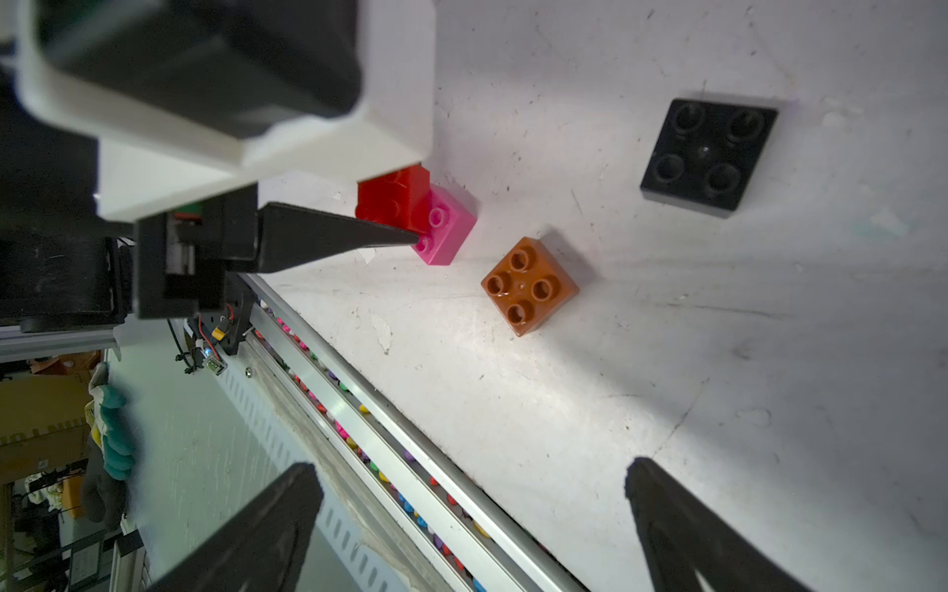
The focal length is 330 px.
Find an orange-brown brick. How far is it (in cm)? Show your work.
Position in the image: (528, 284)
Edges: (498, 308), (556, 261)
Apparent size = √((556 − 498)² + (308 − 261)²) = 75 px
Actual size ≈ 3.3 cm
Distance from the camera = focal length × actual size ÷ apparent size = 330 × 3.3 ÷ 75 = 14.5 cm
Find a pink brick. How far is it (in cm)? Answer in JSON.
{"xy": [452, 220], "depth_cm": 17.1}
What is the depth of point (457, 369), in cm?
19.6
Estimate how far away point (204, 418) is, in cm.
38.6
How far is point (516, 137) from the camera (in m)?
0.17
